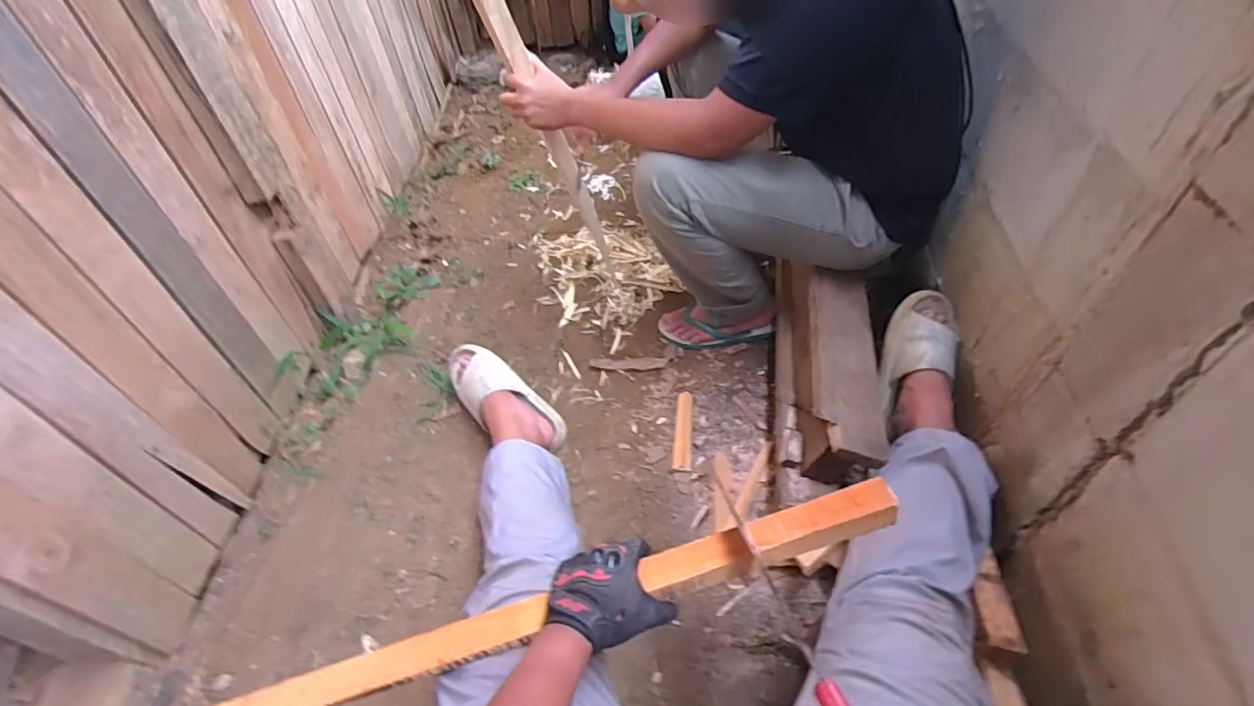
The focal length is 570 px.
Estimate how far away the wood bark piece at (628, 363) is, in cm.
126.9
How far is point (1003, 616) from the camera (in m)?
0.772
